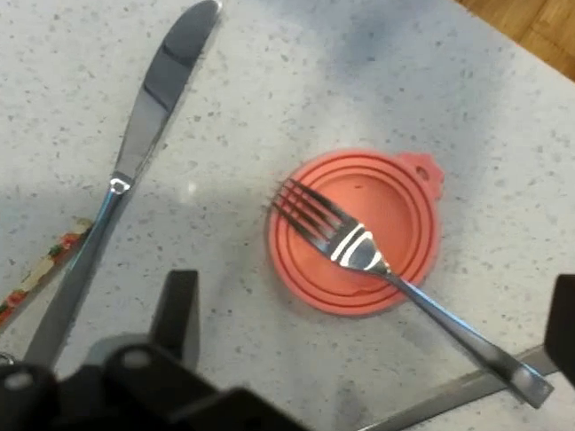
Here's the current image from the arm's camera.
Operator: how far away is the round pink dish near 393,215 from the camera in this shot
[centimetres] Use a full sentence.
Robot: The distance between the lens and the round pink dish near 393,215 is 35.4 centimetres.
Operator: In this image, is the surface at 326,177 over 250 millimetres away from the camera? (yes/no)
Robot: yes
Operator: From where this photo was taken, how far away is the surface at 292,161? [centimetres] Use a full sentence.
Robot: Seen from the camera, the surface at 292,161 lies at a depth of 34.8 centimetres.
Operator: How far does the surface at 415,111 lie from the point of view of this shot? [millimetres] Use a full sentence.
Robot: The depth of the surface at 415,111 is 348 millimetres.
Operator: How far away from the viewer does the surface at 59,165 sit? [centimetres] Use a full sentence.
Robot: From the lens, the surface at 59,165 is about 33.7 centimetres away.
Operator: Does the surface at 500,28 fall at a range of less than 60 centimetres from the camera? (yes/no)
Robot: no
